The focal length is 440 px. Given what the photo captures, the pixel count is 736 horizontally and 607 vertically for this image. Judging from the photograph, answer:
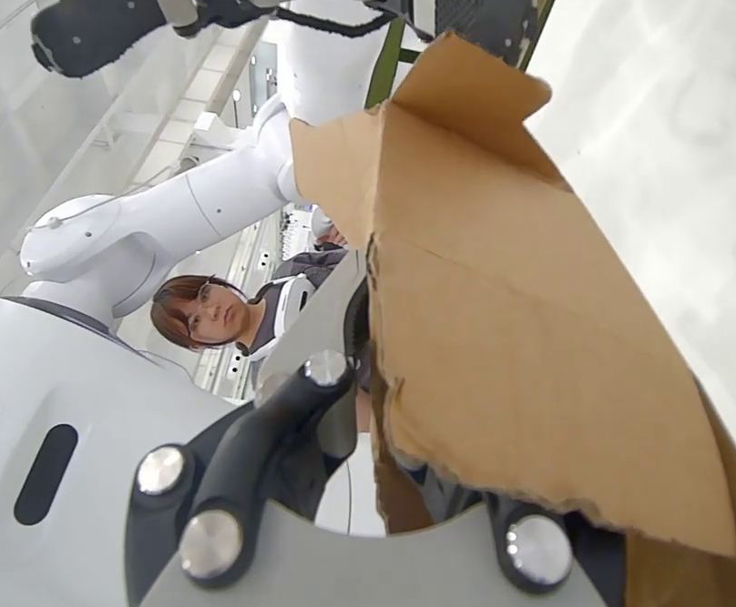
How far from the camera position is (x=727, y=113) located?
8.15 inches

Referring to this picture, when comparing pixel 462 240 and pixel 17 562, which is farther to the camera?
pixel 17 562

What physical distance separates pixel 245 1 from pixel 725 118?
9.91 inches

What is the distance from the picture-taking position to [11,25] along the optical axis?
11.714 ft

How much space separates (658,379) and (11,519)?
40.8 centimetres

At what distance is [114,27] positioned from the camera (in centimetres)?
12.2

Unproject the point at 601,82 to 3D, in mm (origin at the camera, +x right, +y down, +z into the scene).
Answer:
(196, -186, 329)

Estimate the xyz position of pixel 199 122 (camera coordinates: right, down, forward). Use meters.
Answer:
(-2.264, -2.393, 5.503)

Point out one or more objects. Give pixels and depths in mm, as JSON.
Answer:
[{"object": "carton", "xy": [516, 330], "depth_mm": 77}]

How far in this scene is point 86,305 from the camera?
1.534 ft

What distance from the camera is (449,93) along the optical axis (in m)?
0.118

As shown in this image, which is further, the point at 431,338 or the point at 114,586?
the point at 114,586

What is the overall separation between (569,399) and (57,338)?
1.445 ft

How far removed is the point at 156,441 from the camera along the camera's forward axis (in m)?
0.391

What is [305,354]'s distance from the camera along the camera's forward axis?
0.095m

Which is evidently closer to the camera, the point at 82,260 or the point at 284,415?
the point at 284,415

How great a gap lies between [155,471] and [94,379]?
0.366m

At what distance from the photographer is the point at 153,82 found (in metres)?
5.342
